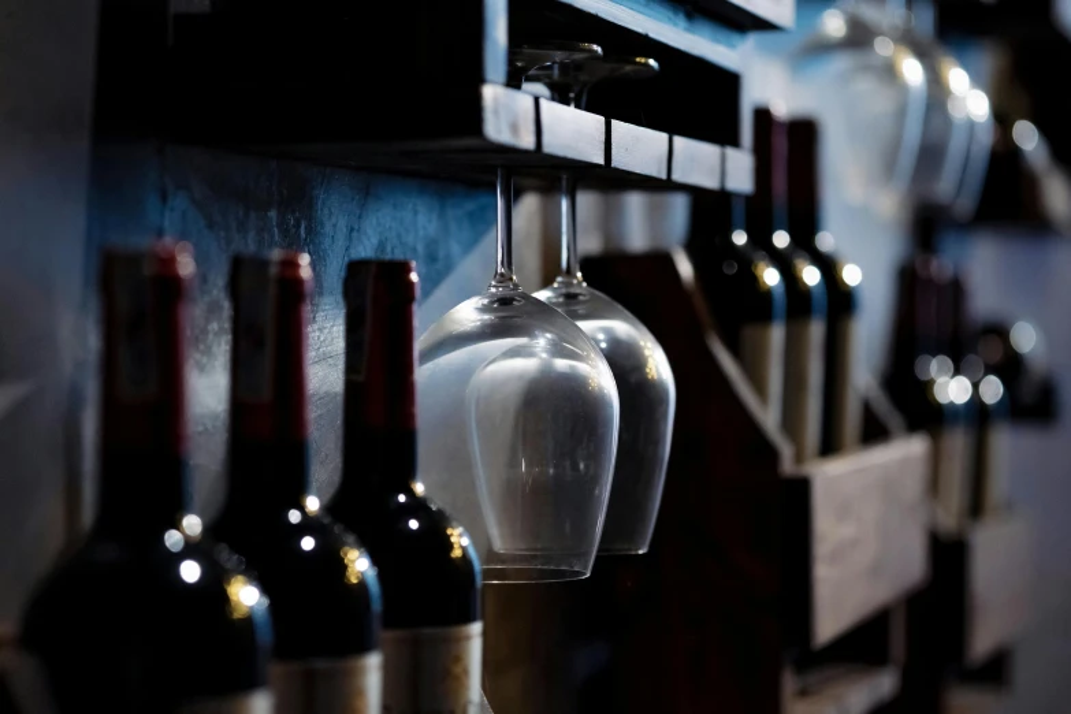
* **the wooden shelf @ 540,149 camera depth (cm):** 100.0
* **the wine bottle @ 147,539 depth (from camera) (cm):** 86.3
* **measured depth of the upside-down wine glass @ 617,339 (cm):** 116.9
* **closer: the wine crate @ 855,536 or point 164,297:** point 164,297
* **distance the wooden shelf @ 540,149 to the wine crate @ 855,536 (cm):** 56.9
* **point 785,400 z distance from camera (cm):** 149.9
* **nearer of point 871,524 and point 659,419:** point 659,419
